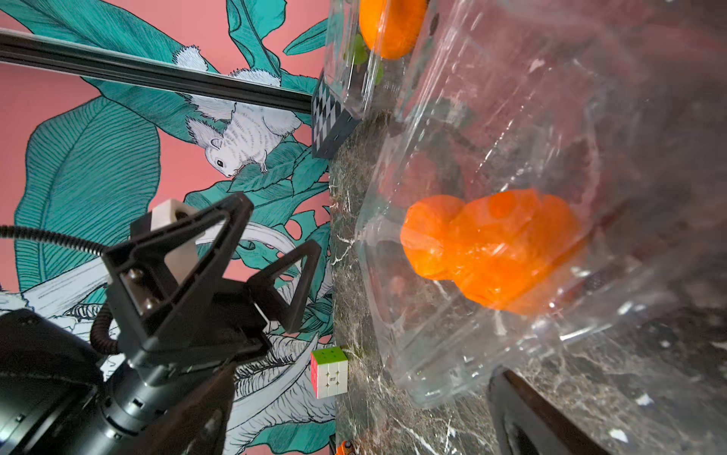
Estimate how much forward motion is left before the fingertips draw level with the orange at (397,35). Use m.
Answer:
The orange at (397,35): 0.206 meters.
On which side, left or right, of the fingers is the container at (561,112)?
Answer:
Right, that's it.
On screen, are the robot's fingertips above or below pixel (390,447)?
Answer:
In the picture, the robot's fingertips are above pixel (390,447).
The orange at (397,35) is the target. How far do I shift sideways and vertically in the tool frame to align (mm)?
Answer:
Shift 30 millimeters right and 133 millimeters up.
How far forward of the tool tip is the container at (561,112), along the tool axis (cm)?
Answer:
Approximately 8.5 centimeters.
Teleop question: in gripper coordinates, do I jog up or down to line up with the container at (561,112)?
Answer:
Move up.
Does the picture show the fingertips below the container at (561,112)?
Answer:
Yes.
